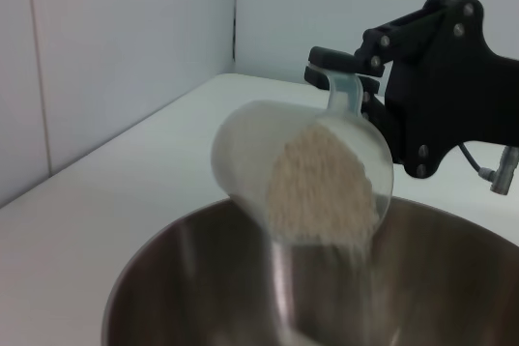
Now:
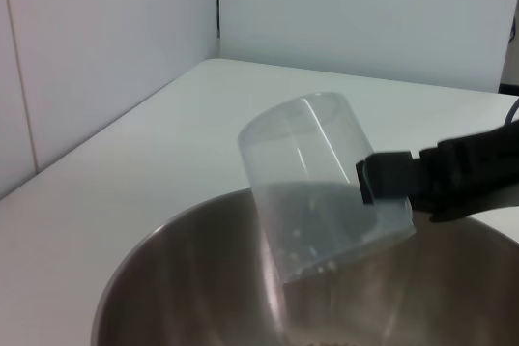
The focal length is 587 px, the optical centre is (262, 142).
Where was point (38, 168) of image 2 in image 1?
[51, 171]
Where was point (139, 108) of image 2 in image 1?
[153, 118]
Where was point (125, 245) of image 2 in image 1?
[134, 248]
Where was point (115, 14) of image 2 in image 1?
[134, 23]
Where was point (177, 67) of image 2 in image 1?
[191, 79]
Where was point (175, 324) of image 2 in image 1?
[183, 322]
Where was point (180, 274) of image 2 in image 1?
[190, 273]
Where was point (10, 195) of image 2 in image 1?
[23, 196]
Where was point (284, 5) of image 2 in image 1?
[299, 23]
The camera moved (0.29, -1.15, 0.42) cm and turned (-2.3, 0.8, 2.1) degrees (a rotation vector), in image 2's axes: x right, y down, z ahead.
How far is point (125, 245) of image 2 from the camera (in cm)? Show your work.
In image 1: (134, 248)
Lens distortion: small
With the camera's turn undone = (134, 248) rotated by (2.3, -0.8, -2.1) degrees = (130, 229)
Shift in y = 229 − 245 = -16 px
Pixels from centre = 229 − 142 = 87 px
Depth = (focal length × move down − pixels from centre × move ahead) ÷ shift = (587 × (-1.15) − 87 × 0.42) ÷ (-16) = (-675.05 − 36.54) ÷ (-16) = -711.59 ÷ (-16) = 44.5 cm
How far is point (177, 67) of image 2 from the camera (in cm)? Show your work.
In image 1: (191, 79)
Lens distortion: small
With the camera's turn undone = (191, 79) rotated by (2.3, -0.8, -2.1) degrees = (180, 58)
Shift in y = 58 − 67 = -9 px, too small to triangulate
Depth ≈ 76.9 cm
